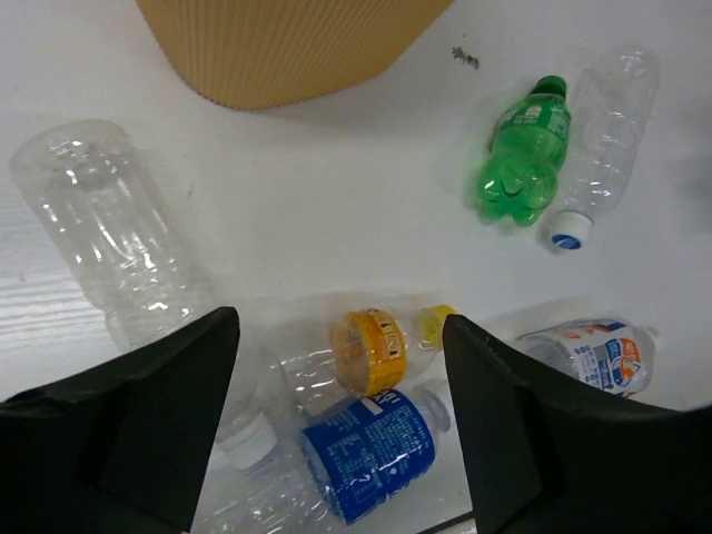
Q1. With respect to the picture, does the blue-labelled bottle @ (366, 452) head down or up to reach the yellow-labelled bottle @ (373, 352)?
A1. up

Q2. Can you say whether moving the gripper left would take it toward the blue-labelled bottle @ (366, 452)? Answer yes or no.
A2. No

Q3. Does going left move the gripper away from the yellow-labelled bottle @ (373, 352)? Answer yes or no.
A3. Yes

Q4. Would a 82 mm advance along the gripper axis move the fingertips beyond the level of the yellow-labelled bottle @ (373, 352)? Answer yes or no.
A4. Yes

